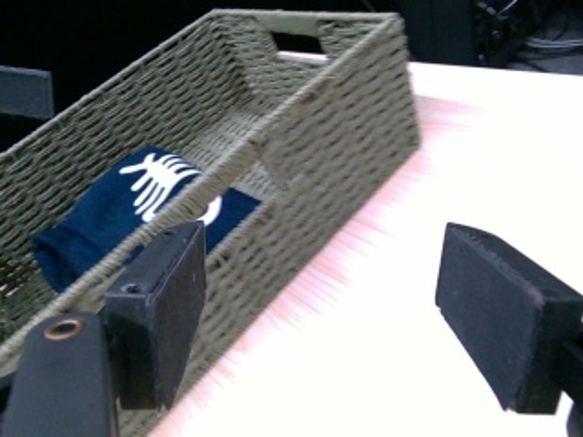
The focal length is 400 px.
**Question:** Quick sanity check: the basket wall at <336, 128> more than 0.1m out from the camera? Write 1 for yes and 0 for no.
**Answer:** 1

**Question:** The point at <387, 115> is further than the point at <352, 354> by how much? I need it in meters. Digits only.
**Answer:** 0.063

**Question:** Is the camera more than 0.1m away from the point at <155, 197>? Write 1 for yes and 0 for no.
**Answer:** 1

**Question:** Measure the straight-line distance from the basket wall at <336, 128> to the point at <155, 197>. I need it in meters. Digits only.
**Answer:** 0.174

